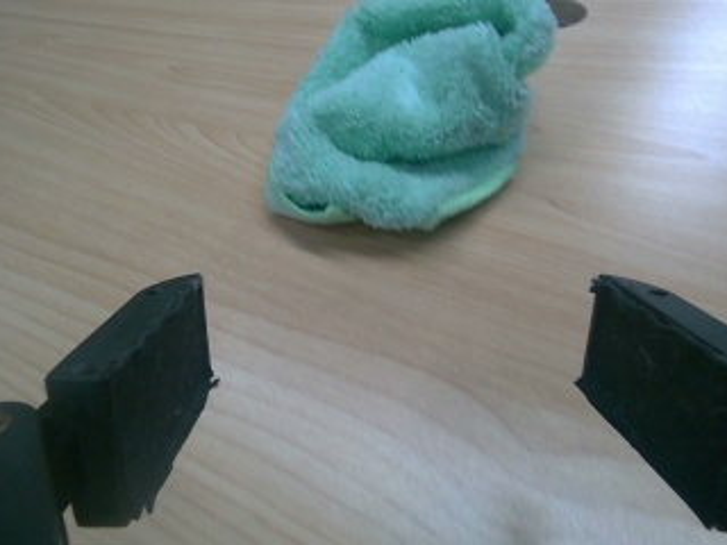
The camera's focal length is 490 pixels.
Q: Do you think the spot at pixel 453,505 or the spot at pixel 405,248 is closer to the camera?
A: The spot at pixel 453,505.
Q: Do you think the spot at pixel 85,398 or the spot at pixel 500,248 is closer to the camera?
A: The spot at pixel 85,398.
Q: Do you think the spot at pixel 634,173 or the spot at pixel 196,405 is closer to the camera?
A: The spot at pixel 196,405.
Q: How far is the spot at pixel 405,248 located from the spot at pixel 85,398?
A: Roughly 15.8 centimeters.
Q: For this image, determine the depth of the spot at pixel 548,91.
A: Roughly 27.1 centimeters.
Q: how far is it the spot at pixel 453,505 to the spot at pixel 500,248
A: Roughly 10.2 centimeters.
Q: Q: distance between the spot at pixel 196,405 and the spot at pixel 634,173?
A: Roughly 21.3 centimeters.
